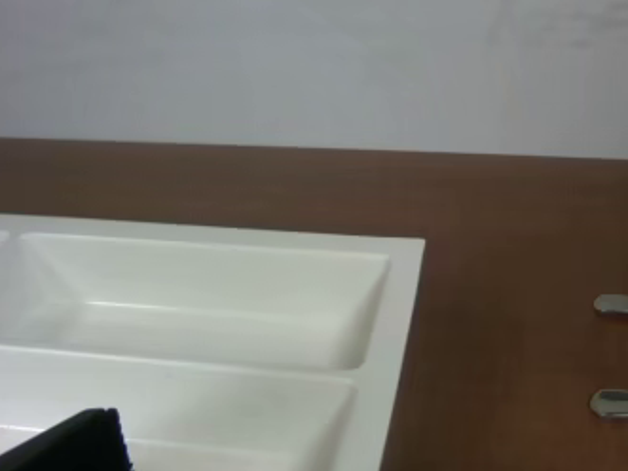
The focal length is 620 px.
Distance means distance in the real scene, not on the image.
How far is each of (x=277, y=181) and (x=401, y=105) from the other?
14.2 cm

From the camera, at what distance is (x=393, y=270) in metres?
0.358

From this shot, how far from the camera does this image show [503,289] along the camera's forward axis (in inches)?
15.89

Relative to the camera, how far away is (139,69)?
0.646 meters

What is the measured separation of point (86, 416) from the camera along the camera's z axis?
9.5 centimetres

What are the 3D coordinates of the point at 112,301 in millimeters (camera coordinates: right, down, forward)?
(-129, 43, 432)

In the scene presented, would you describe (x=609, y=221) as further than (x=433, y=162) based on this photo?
No

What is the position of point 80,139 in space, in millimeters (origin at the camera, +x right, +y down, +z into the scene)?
(-243, -103, 697)

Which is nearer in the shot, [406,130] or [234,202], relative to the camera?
[234,202]

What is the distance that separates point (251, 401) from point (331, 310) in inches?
4.05

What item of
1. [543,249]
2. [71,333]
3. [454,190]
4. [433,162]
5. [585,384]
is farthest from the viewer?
[433,162]

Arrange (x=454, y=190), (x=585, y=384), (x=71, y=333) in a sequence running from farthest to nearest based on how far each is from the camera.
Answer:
(x=454, y=190) > (x=71, y=333) > (x=585, y=384)

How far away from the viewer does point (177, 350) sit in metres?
0.385

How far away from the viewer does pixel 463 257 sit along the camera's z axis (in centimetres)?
44.2

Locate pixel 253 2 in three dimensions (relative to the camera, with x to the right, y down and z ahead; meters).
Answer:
(-0.055, -0.217, 0.583)

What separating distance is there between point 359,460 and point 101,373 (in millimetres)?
142

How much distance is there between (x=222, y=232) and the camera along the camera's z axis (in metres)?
0.411

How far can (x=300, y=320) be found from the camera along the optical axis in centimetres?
39.5

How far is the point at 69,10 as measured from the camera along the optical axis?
631 mm

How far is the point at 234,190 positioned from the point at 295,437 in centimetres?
30.2

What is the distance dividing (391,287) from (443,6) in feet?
1.035

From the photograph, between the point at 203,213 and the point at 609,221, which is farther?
the point at 203,213

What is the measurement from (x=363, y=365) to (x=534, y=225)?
24.2cm
